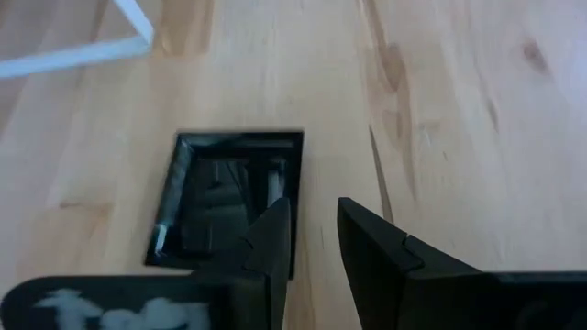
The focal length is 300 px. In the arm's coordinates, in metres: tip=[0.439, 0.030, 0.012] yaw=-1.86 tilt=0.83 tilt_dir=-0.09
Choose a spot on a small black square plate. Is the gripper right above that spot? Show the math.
Small black square plate: pixel (233, 172)
Going straight down, the gripper lands at: (326, 227)
Gap right in the image ≈ -0.041 m
Gap up in the image ≈ 0.025 m
Image right, in the arm's axes = (cos(yaw), sin(yaw)) = (cos(-1.86), sin(-1.86)) = (-0.285, -0.958)
Image up, in the arm's axes = (-sin(yaw), cos(yaw)) = (0.958, -0.285)
Move = gap right · image right + gap up · image up = -0.041 · (-0.285, -0.958) + 0.025 · (0.958, -0.285) = (0.036, 0.032) m
Goal = tip + move = (0.439, 0.030) + (0.036, 0.032) = (0.475, 0.062) m
Length of the move = √(0.036² + 0.032²) = 0.048 m
Lined up (within 0.02 m)? 0.048 ≥ 0.02, so no
